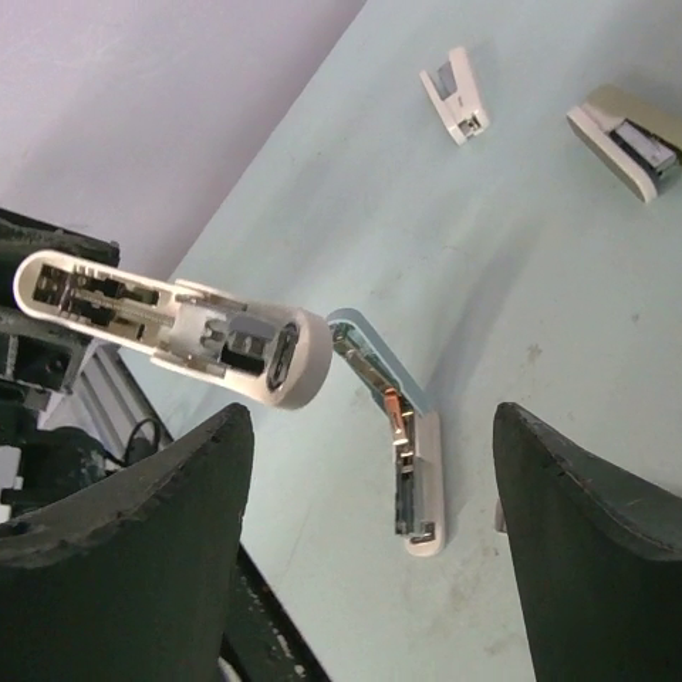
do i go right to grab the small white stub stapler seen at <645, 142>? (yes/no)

yes

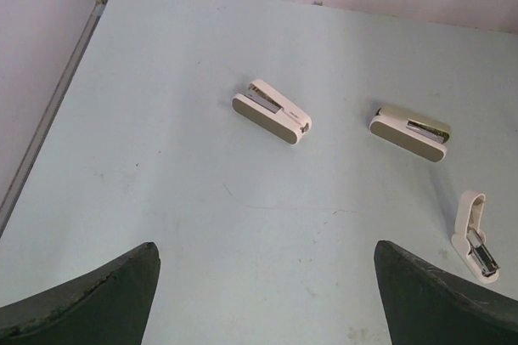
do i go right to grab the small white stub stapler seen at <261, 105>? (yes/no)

no

